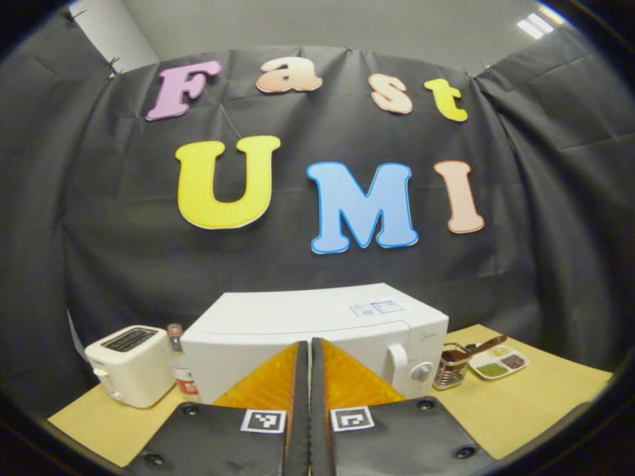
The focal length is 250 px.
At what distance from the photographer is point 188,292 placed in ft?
2.10

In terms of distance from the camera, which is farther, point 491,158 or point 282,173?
point 491,158

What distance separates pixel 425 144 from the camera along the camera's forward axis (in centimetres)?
84.6

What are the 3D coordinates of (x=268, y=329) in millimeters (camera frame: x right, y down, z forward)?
(-77, 166, 365)

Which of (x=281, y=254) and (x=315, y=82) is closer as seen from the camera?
(x=281, y=254)

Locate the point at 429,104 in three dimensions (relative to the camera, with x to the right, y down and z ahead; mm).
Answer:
(524, -679, 887)

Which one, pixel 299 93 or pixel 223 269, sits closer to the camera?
pixel 223 269

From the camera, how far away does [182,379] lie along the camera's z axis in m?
0.39

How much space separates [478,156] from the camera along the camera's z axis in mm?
885

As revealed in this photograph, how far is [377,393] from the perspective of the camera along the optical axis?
0.262 ft

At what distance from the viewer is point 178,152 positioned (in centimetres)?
67.3

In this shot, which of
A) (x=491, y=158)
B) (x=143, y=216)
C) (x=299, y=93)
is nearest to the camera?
(x=143, y=216)

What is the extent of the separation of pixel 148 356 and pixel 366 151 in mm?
930

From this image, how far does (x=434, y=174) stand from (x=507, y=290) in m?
0.64

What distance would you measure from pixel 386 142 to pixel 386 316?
705 mm

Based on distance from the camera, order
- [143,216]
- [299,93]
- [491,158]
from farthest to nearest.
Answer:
[491,158] → [299,93] → [143,216]

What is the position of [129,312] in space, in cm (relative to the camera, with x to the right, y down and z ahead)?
(-59.8, 28.4, 59.0)

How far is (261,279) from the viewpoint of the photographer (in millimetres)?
692

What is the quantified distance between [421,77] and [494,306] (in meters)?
1.25

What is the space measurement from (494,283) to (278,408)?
1039mm

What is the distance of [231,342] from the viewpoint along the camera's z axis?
0.32 meters

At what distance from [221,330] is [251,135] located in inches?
26.92

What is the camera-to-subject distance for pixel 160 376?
0.40m
